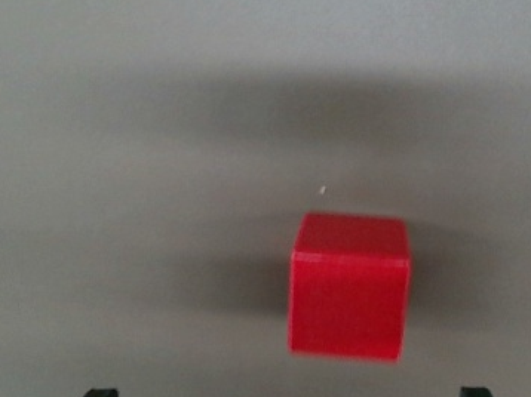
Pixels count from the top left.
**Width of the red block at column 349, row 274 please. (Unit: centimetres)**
Around 4.9 cm across.

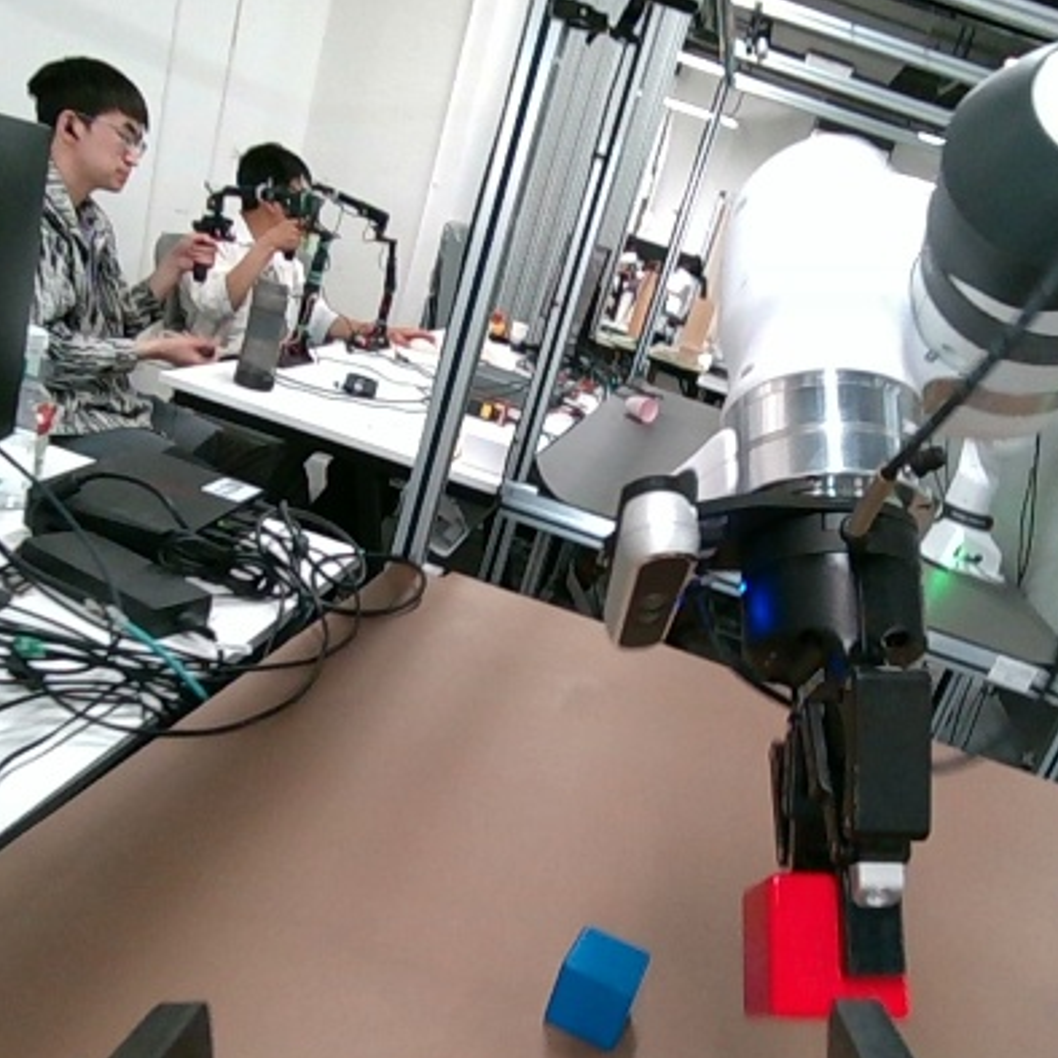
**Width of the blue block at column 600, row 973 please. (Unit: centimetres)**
Around 4.7 cm across.

